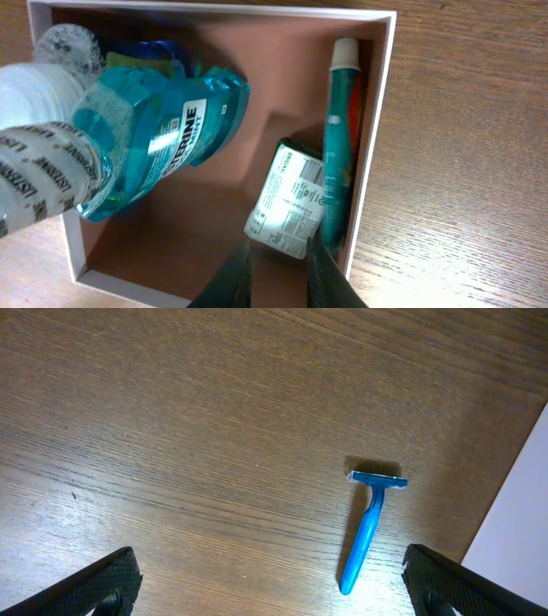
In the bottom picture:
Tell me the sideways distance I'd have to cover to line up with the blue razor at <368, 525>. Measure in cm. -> right by 7.2
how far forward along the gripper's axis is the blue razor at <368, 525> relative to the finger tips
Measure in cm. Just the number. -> 9.8
